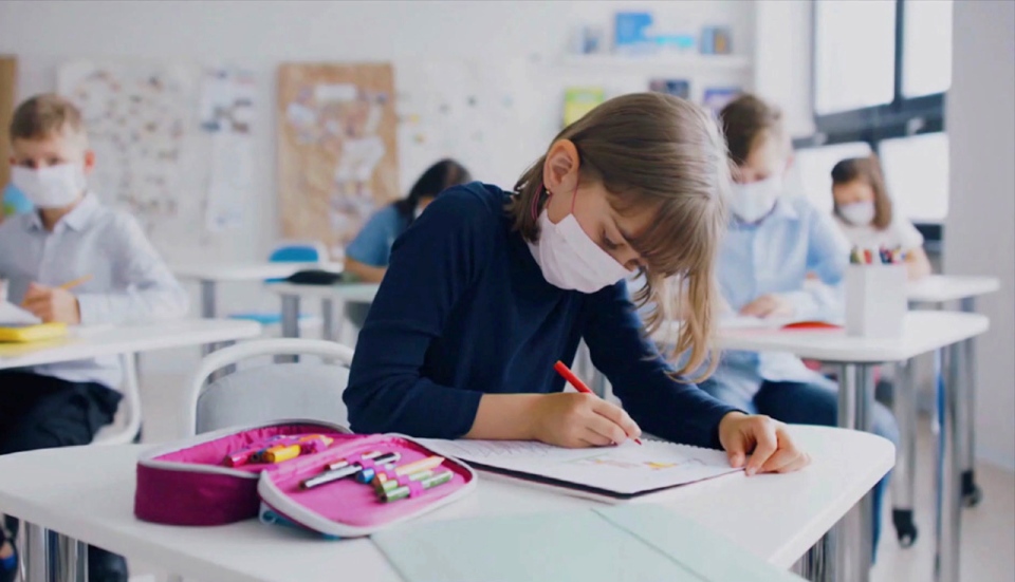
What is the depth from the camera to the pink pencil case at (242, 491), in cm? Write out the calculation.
Edges: (138, 461), (474, 485)
Actual size across the view ≈ 24.7 cm
Size in pixels = √((474 − 138)² + (485 − 461)²) = 337 px
Focal length ≈ 960 px
Depth = focal length × actual size ÷ size in pixels = 960 × 24.7 ÷ 337 = 70.4 cm
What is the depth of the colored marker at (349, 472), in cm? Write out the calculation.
Edges: (299, 485), (399, 455)
Actual size across the view ≈ 8.0 cm
Size in pixels = √((399 − 299)² + (485 − 455)²) = 104 px
Depth = focal length × actual size ÷ size in pixels = 960 × 8.0 ÷ 104 = 73.8 cm
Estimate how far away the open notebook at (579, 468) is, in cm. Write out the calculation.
Edges: (438, 452), (724, 454)
Actual size across the view ≈ 26.5 cm
Size in pixels = √((724 − 438)² + (454 − 452)²) = 286 px
Depth = focal length × actual size ÷ size in pixels = 960 × 26.5 ÷ 286 = 89.0 cm
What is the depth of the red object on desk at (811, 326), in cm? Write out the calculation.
Edges: (782, 326), (841, 326)
Actual size across the view ≈ 11.2 cm
Size in pixels = 841 − 782 = 59 px
Depth = focal length × actual size ÷ size in pixels = 960 × 11.2 ÷ 59 = 182.2 cm
